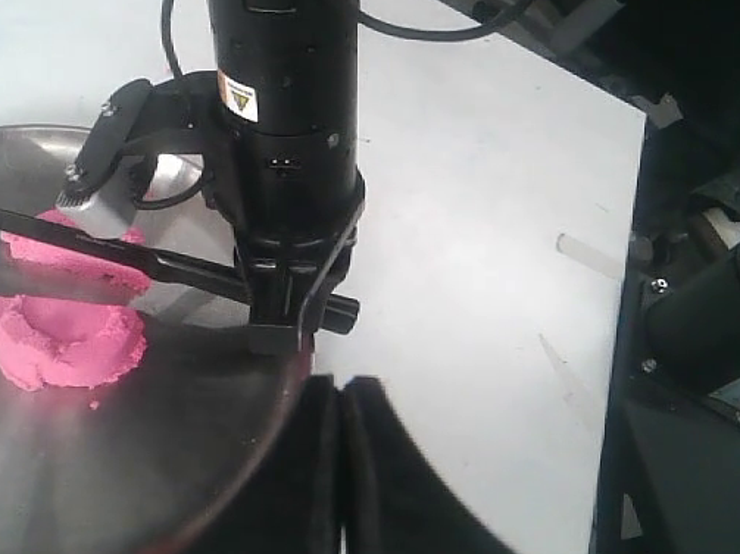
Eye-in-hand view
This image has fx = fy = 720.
How far is the bright pink dough near (x=66, y=343) located from the slim black knife near (x=115, y=252)? Give it in mm.
Answer:
About 50 millimeters.
closer one? the spot at (x=636, y=475) / the bright pink dough near (x=66, y=343)
Answer:
The bright pink dough near (x=66, y=343).
hey which is further back, the slim black knife near (x=115, y=252) or the spot at (x=470, y=275)
Answer:
The spot at (x=470, y=275).
